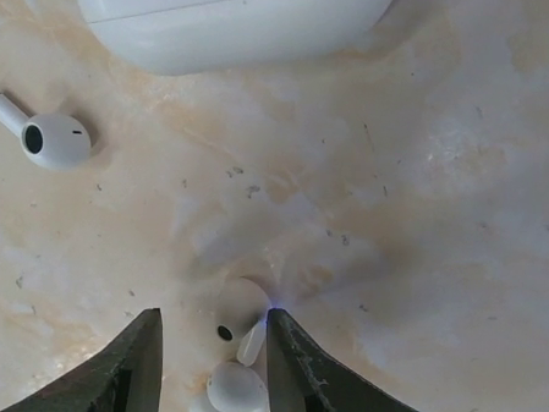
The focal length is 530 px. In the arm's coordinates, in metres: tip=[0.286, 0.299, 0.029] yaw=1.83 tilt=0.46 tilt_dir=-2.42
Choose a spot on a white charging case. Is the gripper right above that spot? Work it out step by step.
White charging case: pixel (191, 9)
Going straight down, the gripper lands at: (224, 294)
Offset right in the picture ≈ -0.002 m
Offset up in the picture ≈ 0.080 m
Picture right, in the arm's axes = (cos(yaw), sin(yaw)) = (cos(1.83), sin(1.83)) = (-0.256, 0.967)
Picture up, in the arm's axes = (-sin(yaw), cos(yaw)) = (-0.967, -0.256)
Move = offset right · picture right + offset up · picture up = -0.002 · (-0.256, 0.967) + 0.080 · (-0.967, -0.256) = (-0.077, -0.022) m
Goal = tip + move = (0.286, 0.299) + (-0.077, -0.022) = (0.209, 0.277) m
Length of the move = √((-0.077)² + (-0.022)²) = 0.080 m
Lined up (within 0.02 m)? 0.080 ≥ 0.02, so no
